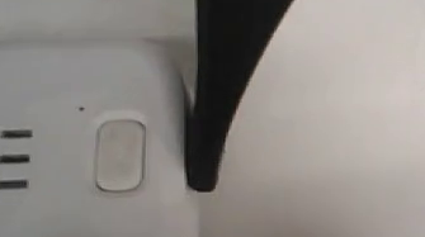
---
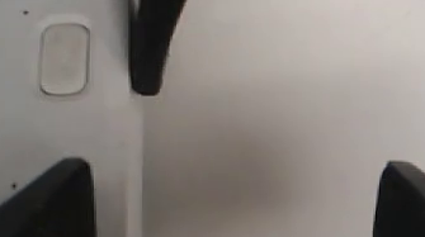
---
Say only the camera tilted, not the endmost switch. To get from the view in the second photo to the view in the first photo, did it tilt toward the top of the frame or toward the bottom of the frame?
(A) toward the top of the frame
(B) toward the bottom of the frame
A
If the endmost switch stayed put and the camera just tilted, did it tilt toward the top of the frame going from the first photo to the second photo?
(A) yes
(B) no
B
